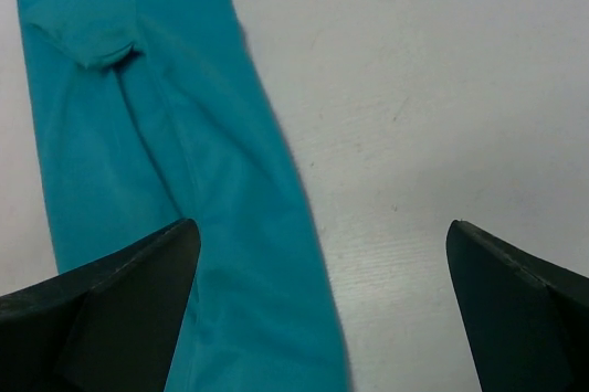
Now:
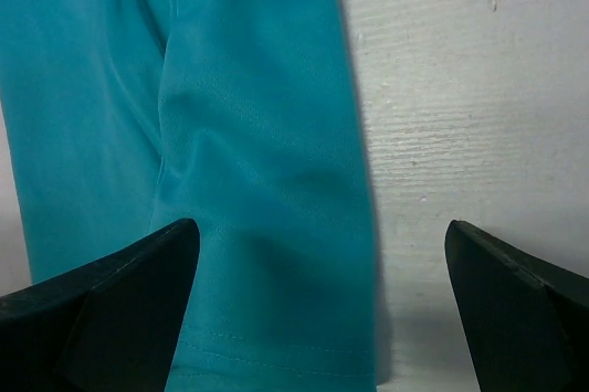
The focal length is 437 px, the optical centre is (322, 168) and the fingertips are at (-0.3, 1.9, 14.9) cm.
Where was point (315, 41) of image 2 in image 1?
[296, 232]
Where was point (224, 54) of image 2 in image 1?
[239, 243]
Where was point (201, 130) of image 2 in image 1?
[227, 292]
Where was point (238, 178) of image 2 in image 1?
[253, 323]
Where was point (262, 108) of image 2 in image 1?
[266, 276]
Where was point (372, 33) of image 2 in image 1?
[329, 224]
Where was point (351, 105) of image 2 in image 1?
[321, 270]
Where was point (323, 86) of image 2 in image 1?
[302, 259]
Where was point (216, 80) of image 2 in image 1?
[235, 260]
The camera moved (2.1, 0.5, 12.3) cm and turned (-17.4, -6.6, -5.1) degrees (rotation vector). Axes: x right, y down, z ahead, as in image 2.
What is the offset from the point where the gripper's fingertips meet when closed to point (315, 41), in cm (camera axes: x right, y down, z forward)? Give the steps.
Same point in image 1: (296, 232)
Lens distortion: small
With the camera's turn undone = (296, 232) rotated by (17.4, 6.6, 5.1) degrees = (347, 98)
Parallax in y = 98 − 41 = 57 px
Pixels from centre = 98 − 168 = -70 px
Depth = (focal length × move down − pixels from centre × move ahead) ÷ parallax = (437 × 0.5 − (-70) × 12.3) ÷ 57 = (218.5 − (-861)) ÷ 57 = 1079.5 ÷ 57 = 18.9 cm
Right of the camera = (x − centre x) × depth ÷ focal length = (315 − 322) × 18.9 ÷ 437 = -0.3 cm
Down from the camera = (y − centre y) × depth ÷ focal length = (41 − 168) × 18.9 ÷ 437 = -5.5 cm
Offset = (right, down, depth) − fingertips = (-0.3, -5.5, 18.9) − (-0.3, 1.9, 14.9) = (0.0, -7.4, 4.0) cm
Between the fingers? no
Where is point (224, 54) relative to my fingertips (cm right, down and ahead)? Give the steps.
Same point in image 1: (239, 243)
Lens distortion: small
With the camera's turn undone = (239, 243) rotated by (17.4, 6.6, 5.1) degrees = (290, 104)
Parallax in x = 290 − 224 = 66 px
Pixels from centre = 290 − 322 = -32 px
Depth = (focal length × move right − pixels from centre × move ahead) ÷ parallax = (437 × 2.1 − (-32) × 12.3) ÷ 66 = (917.7 − (-393.6)) ÷ 66 = 1311.3 ÷ 66 = 19.9 cm
Right of the camera = (x − centre x) × depth ÷ focal length = (224 − 322) × 19.9 ÷ 437 = -4.5 cm
Down from the camera = (y − centre y) × depth ÷ focal length = (54 − 168) × 19.9 ÷ 437 = -5.2 cm
Offset = (right, down, depth) − fingertips = (-4.5, -5.2, 19.9) − (-0.3, 1.9, 14.9) = (-4.2, -7.1, 5.0) cm
Between the fingers? no
